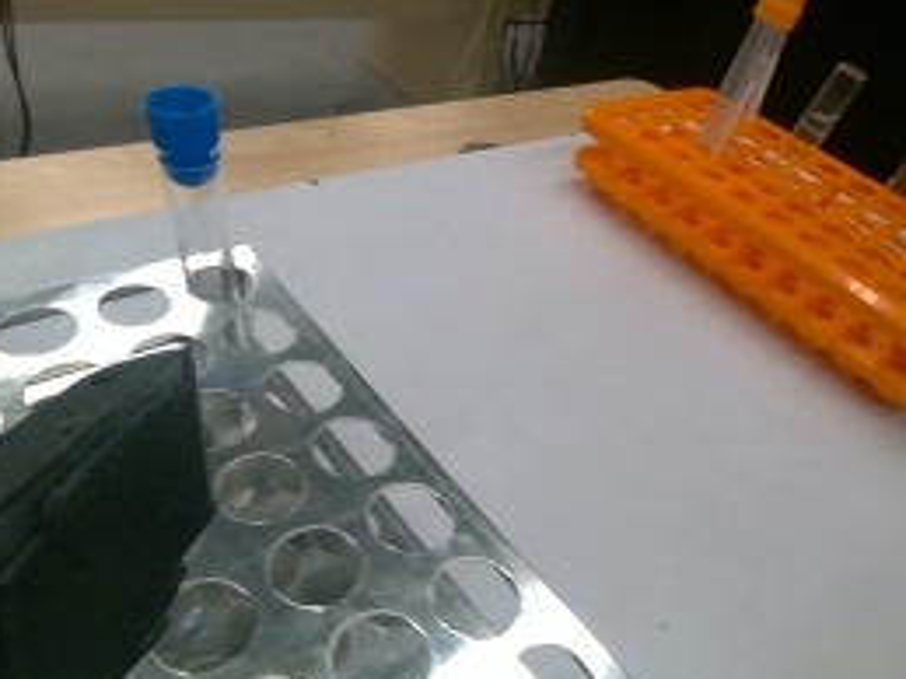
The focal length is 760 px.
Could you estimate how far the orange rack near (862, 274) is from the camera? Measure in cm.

35.5

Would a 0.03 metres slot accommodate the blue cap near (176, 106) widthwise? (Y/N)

Y

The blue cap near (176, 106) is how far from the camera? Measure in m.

0.172

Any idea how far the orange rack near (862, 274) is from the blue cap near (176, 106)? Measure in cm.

30.6

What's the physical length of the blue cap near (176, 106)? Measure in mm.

22

